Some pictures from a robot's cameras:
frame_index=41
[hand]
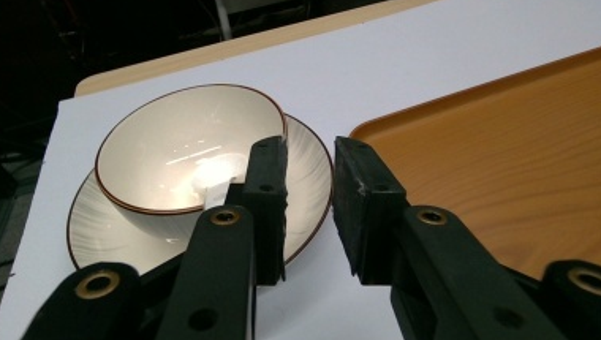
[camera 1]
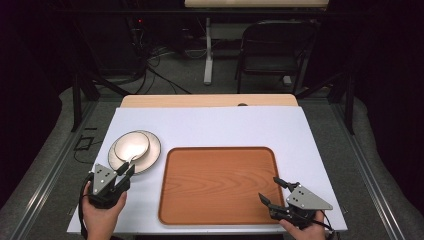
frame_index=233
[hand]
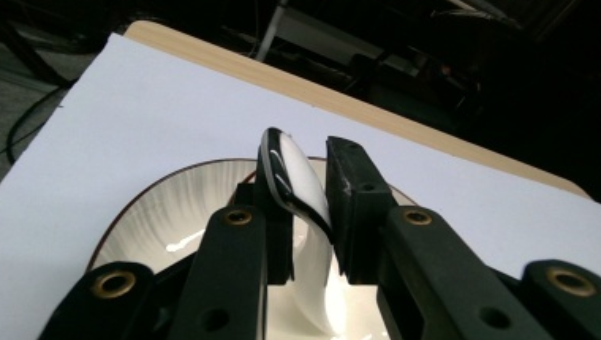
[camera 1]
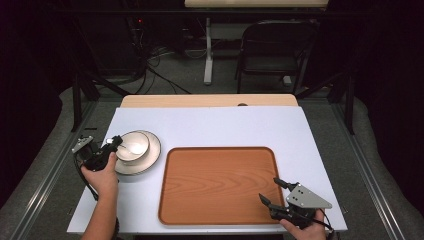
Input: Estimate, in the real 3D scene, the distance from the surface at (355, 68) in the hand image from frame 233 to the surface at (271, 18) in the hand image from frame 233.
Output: 24 inches
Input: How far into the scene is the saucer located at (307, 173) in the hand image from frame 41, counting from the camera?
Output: 10 inches
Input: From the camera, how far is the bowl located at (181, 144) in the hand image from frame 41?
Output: 10 inches
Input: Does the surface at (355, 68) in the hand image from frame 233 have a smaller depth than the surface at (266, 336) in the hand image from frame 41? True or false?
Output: False
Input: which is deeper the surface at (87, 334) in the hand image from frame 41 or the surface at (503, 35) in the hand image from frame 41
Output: The surface at (503, 35) in the hand image from frame 41
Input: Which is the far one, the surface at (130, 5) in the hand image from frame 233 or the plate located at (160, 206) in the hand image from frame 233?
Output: The surface at (130, 5) in the hand image from frame 233
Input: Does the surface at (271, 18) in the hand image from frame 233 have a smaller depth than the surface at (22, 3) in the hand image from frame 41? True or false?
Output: False
